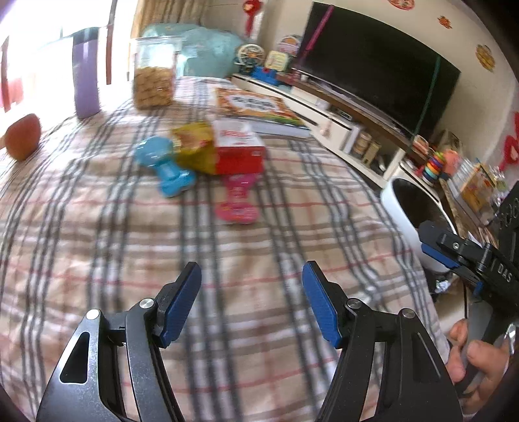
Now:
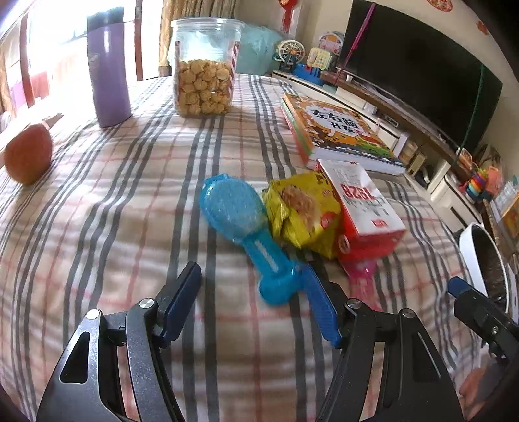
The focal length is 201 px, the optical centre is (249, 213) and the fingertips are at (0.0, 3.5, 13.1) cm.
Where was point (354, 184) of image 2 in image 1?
[234, 131]
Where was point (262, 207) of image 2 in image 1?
[172, 148]
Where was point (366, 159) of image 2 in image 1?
[268, 124]
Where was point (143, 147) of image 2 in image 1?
[107, 128]
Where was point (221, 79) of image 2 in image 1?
[164, 80]
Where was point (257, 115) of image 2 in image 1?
[192, 105]
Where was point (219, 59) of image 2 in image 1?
[164, 65]
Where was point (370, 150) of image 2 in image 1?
[275, 119]
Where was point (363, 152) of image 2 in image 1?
[266, 119]
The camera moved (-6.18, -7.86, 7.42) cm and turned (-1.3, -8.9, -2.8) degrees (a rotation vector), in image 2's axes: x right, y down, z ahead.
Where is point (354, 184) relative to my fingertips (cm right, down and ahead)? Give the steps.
In image 1: (234, 131)
Lens distortion: too large to triangulate
Estimated depth ~ 13.7 cm
Right of the camera ~ 7.9 cm
Down from the camera ~ -2.2 cm
Offset = (right, down, depth) - fingertips = (7.9, -2.2, 13.7) - (0.0, 3.5, 13.1) = (7.9, -5.7, 0.6) cm
Is that point where the fingertips would close? no
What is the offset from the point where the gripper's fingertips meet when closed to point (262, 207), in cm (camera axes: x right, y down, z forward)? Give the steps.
In image 1: (172, 148)
Lens distortion: too large to triangulate
Estimated depth ~ 14.4 cm
Right of the camera = (x - centre x) * depth / focal length = (262 - 249) * 14.4 / 201 = 0.9 cm
Down from the camera = (y - centre y) * depth / focal length = (207 - 213) * 14.4 / 201 = -0.4 cm
Offset = (right, down, depth) - fingertips = (0.9, -0.4, 14.4) - (0.0, 3.5, 13.1) = (0.9, -3.9, 1.3) cm
Is that point where the fingertips would close? no
